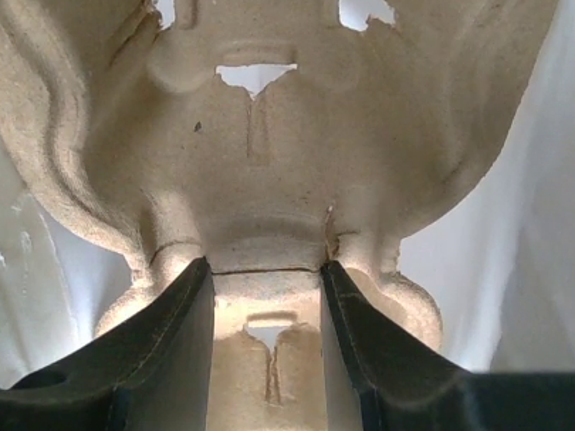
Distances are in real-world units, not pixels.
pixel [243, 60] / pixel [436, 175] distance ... 2.1 in.
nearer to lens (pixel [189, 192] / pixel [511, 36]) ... Pixel [511, 36].
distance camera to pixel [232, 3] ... 4.9 in.
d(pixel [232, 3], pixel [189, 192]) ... 1.8 in.
